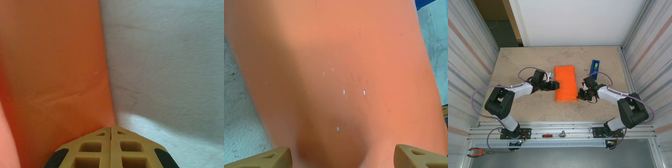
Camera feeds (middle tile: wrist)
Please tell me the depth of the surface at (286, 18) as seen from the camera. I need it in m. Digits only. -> 0.071
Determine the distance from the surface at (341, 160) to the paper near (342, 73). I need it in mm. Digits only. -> 43
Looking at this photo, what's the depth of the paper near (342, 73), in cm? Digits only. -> 8.8
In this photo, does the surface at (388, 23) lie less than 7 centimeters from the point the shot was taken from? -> Nope.
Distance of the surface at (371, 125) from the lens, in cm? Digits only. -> 10.0
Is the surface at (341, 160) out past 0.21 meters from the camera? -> Nope.
